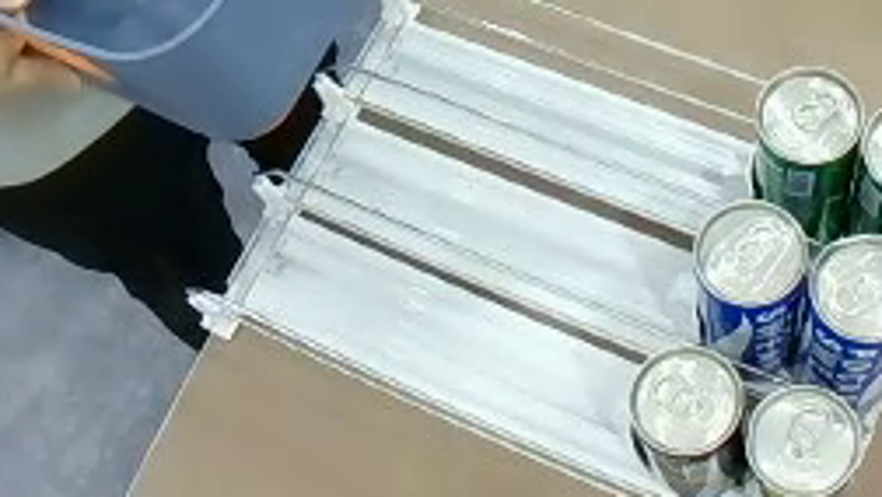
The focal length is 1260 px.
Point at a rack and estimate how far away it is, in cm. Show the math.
Pixel: (477, 232)
Edges: (503, 442), (680, 54)
Size in pixels = sqrt((680 - 503)^2 + (442 - 54)^2) = 426 px
Physical size: about 26.0 cm
Depth = focal length * physical size / size in pixels = 1260 * 26.0 / 426 = 76.9 cm
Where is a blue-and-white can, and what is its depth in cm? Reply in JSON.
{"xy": [869, 285], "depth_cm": 55.6}
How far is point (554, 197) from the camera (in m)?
0.740
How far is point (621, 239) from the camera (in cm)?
72.2
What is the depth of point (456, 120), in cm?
76.2
